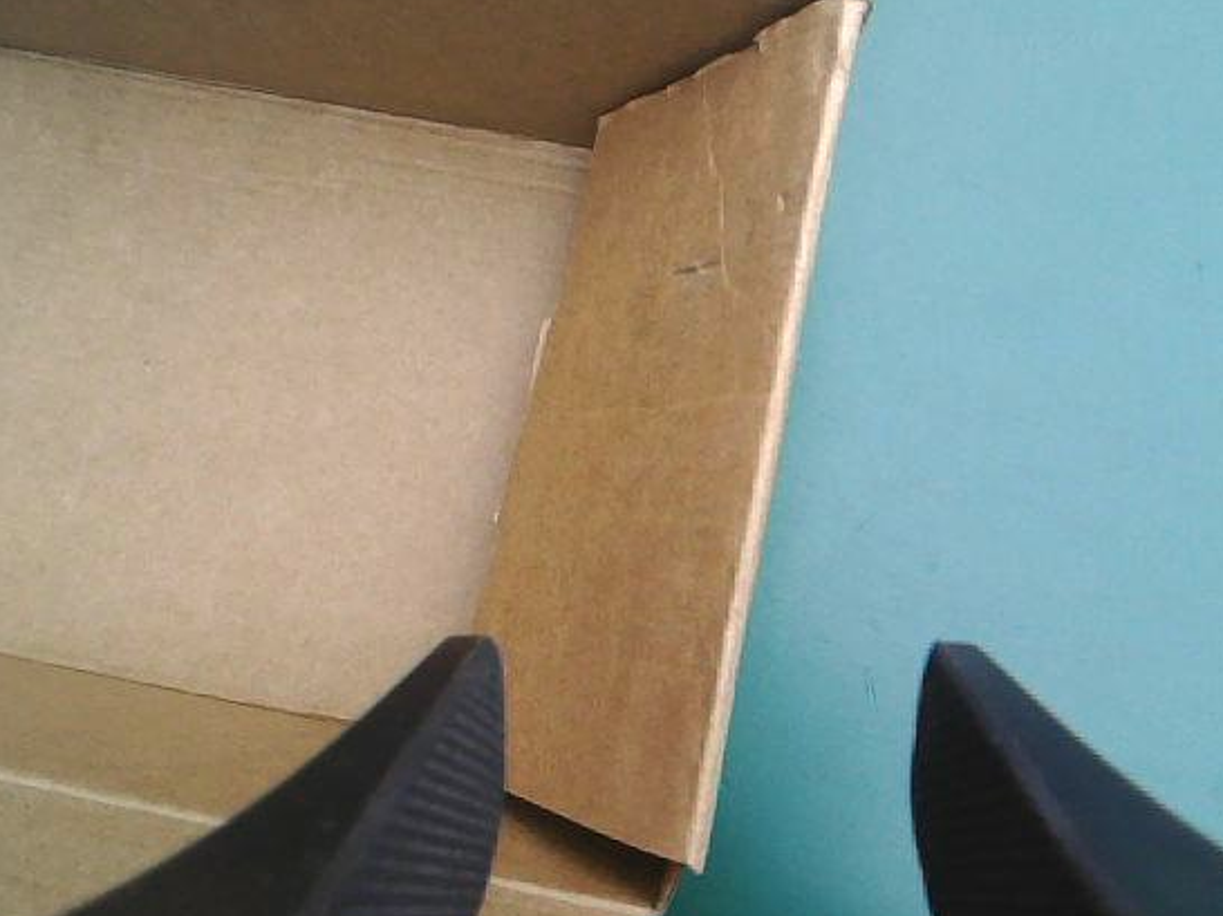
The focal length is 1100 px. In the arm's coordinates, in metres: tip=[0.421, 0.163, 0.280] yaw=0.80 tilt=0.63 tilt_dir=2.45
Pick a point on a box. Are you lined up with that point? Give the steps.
Box: pixel (397, 256)
Spot straight below the gripper: (726, 722)
Offset right in the image ≈ -0.103 m
Offset up in the image ≈ 0.136 m
Image right, in the arm's axes = (cos(yaw), sin(yaw)) = (cos(0.80), sin(0.80)) = (0.697, 0.717)
Image up, in the arm's axes = (-sin(yaw), cos(yaw)) = (-0.717, 0.697)
Move = offset right × image right + offset up × image up = -0.103 × (0.697, 0.717) + 0.136 × (-0.717, 0.697) = (-0.169, 0.021) m
New position = tip + move = (0.421, 0.163) + (-0.169, 0.021) = (0.252, 0.184) m
Length of the move = √((-0.169)² + 0.021²) = 0.170 m
Lined up (within 0.02 m)? 0.170 ≥ 0.02, so no
